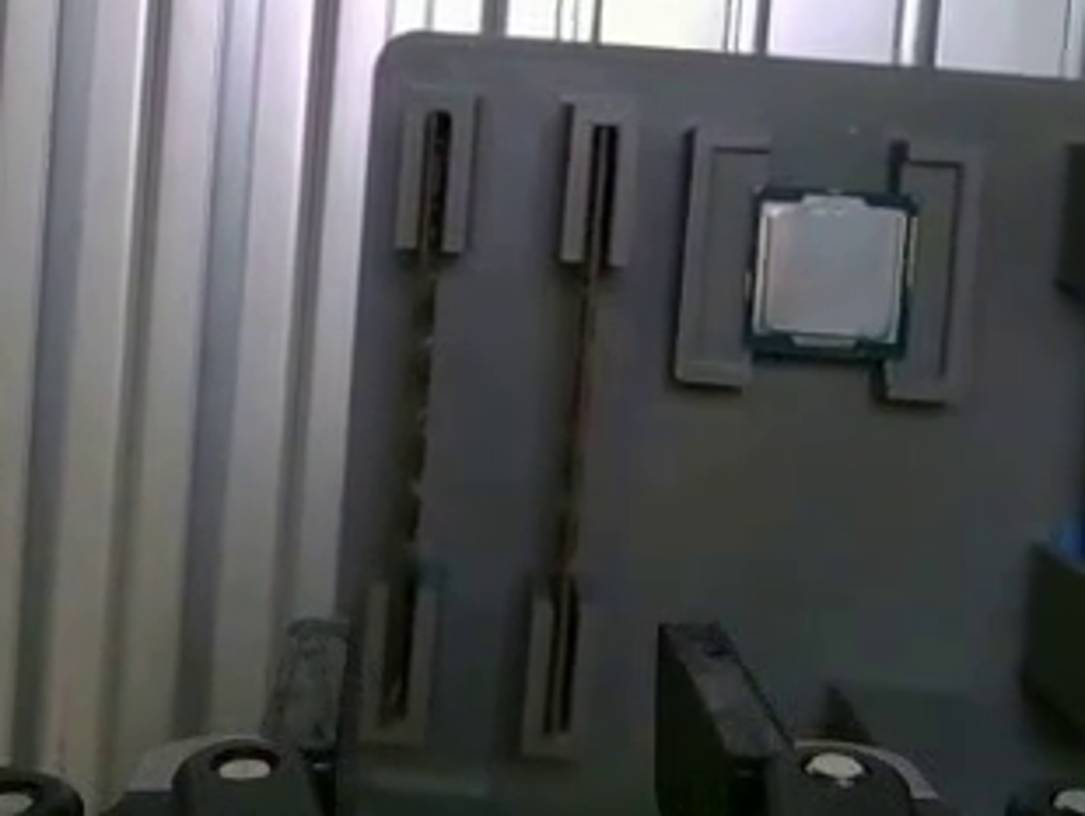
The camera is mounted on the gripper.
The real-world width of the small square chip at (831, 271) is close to 3.5 cm.
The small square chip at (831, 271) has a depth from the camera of 30.5 cm.
